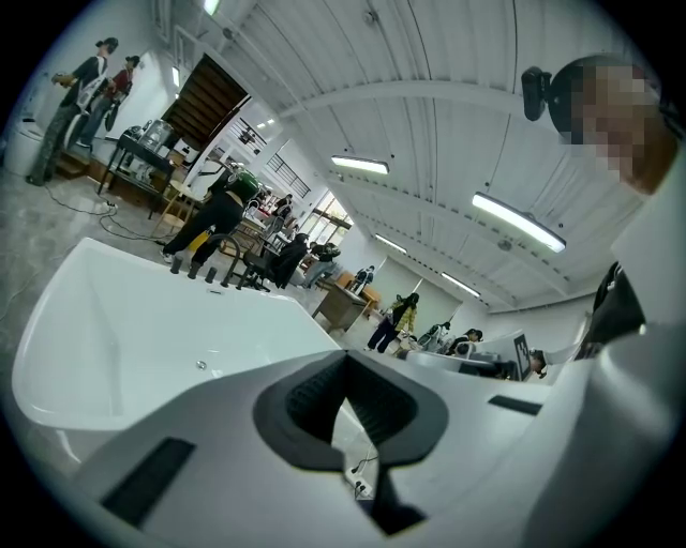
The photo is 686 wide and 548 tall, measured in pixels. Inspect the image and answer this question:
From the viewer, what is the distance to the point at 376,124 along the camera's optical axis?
1.234 m

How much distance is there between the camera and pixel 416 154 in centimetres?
130.3

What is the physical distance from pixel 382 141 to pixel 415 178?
1.823ft

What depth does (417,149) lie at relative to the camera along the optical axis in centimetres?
123.5

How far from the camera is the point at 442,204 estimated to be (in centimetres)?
170.8

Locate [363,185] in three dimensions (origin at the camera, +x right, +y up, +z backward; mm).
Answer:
(359, 1354, -2312)

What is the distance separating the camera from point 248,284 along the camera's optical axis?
1517 millimetres

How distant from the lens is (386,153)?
5.048 feet

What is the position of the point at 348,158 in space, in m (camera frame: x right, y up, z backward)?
(0.098, 1.362, -1.693)

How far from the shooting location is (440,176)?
134.7cm

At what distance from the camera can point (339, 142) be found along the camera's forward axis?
71.44 inches

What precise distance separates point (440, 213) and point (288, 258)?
1.819 meters

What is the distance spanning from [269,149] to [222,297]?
2375 mm

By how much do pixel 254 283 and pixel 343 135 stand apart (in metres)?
2.017

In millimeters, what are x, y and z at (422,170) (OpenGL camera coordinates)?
(871, 1088, -1442)

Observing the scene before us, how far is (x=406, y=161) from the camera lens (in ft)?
4.801
